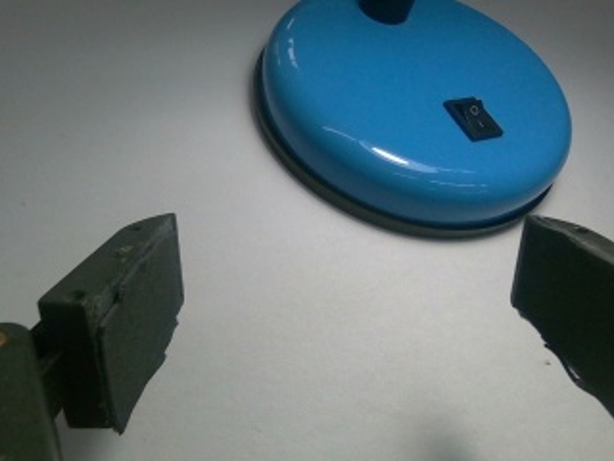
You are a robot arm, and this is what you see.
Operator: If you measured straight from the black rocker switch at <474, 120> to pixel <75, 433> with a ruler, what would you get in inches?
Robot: Approximately 6.4 inches
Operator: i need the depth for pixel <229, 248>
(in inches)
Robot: Approximately 5.5 inches
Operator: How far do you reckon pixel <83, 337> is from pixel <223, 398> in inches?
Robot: Approximately 2.5 inches
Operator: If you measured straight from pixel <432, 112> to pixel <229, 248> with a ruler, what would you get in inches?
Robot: Approximately 3.7 inches
